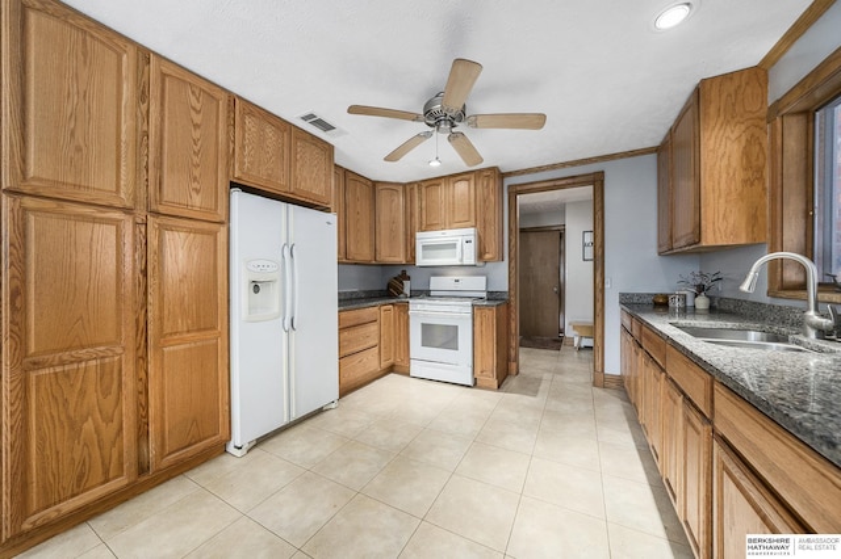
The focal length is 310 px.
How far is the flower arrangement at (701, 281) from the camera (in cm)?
264.6
